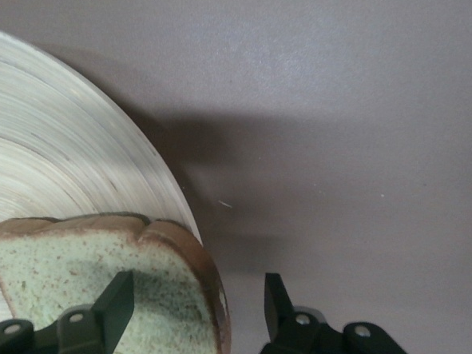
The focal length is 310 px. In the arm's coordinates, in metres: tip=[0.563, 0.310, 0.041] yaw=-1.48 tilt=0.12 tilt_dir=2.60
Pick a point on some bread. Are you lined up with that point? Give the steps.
Bread: at (53, 265)
Where the gripper would land: (201, 287)
Offset right in the picture ≈ -0.081 m
Offset up in the picture ≈ 0.009 m
Picture right, in the arm's axes = (cos(yaw), sin(yaw)) = (cos(-1.48), sin(-1.48)) = (0.091, -0.996)
Picture up, in the arm's axes = (-sin(yaw), cos(yaw)) = (0.996, 0.091)
Move = offset right * picture right + offset up * picture up = -0.081 * (0.091, -0.996) + 0.009 * (0.996, 0.091) = (0.002, 0.081) m
New position = tip + move = (0.563, 0.310) + (0.002, 0.081) = (0.565, 0.391) m
Length of the move = sqrt(0.002^2 + 0.081^2) = 0.081 m
Lined up (within 0.02 m)? 0.081 >= 0.02, so no
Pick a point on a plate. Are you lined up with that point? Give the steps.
Plate: at (53, 151)
Where the gripper would land: (201, 287)
Offset right in the picture ≈ -0.088 m
Offset up in the picture ≈ 0.069 m
Picture right, in the arm's axes = (cos(yaw), sin(yaw)) = (cos(-1.48), sin(-1.48)) = (0.091, -0.996)
Picture up, in the arm's axes = (-sin(yaw), cos(yaw)) = (0.996, 0.091)
Move = offset right * picture right + offset up * picture up = -0.088 * (0.091, -0.996) + 0.069 * (0.996, 0.091) = (0.061, 0.094) m
New position = tip + move = (0.563, 0.310) + (0.061, 0.094) = (0.624, 0.404) m
Length of the move = sqrt(0.061^2 + 0.094^2) = 0.112 m
Lined up (within 0.02 m)? 0.112 >= 0.02, so no
